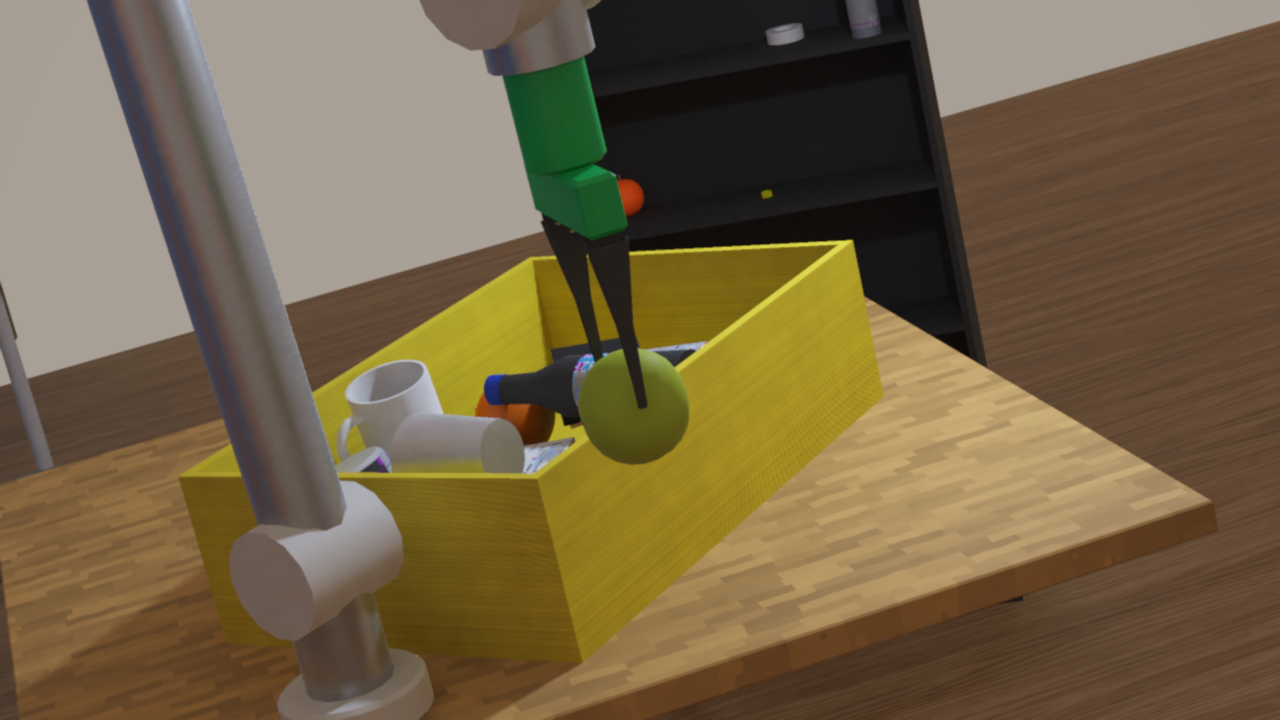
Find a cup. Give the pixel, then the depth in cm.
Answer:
(456, 445), 222.8 cm

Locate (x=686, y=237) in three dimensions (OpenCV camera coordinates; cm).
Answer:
(7.7, -20.3, 419.8)

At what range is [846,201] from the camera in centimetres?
397.0

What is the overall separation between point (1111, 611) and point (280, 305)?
7.580 ft

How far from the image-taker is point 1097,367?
16.825 ft

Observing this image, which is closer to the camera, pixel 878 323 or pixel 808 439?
pixel 808 439

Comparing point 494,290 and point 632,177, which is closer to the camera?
point 494,290

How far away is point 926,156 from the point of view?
409.2cm

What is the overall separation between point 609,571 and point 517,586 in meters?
0.084

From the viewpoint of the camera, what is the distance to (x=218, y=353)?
6.585ft

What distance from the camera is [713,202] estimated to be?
4113 mm

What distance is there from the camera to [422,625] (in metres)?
2.218

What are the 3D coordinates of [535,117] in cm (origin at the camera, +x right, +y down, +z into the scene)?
(-7.0, -16.4, 170.8)

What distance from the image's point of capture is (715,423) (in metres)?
2.328

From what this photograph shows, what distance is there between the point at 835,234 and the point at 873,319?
130.6cm

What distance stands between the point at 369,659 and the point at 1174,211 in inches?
168.14

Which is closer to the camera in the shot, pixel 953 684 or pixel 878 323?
pixel 878 323

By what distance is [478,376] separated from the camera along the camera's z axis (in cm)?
267.7
